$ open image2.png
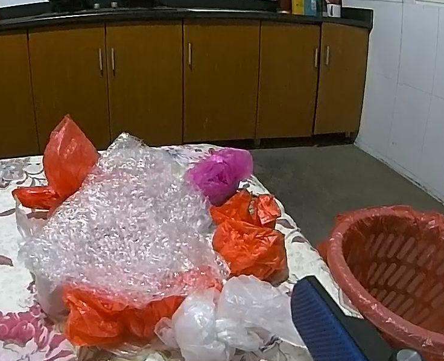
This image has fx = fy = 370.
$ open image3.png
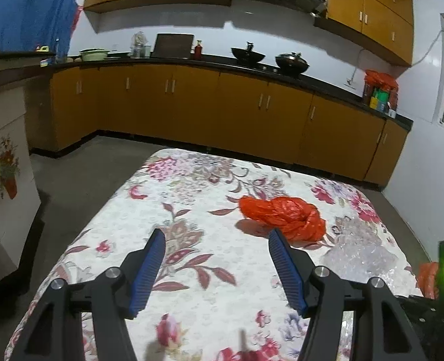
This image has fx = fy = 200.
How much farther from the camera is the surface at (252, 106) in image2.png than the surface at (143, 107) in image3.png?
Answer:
42 centimetres
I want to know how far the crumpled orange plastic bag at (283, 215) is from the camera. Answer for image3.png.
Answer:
27 centimetres
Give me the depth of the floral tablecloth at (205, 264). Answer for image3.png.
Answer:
22 centimetres
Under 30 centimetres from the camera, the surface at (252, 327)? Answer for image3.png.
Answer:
yes
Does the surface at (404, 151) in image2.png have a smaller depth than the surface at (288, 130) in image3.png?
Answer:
no
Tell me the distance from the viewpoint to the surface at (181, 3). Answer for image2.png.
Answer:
214 centimetres
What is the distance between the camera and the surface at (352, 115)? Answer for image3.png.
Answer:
142 centimetres
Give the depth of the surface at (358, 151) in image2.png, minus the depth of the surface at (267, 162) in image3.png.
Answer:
49 centimetres
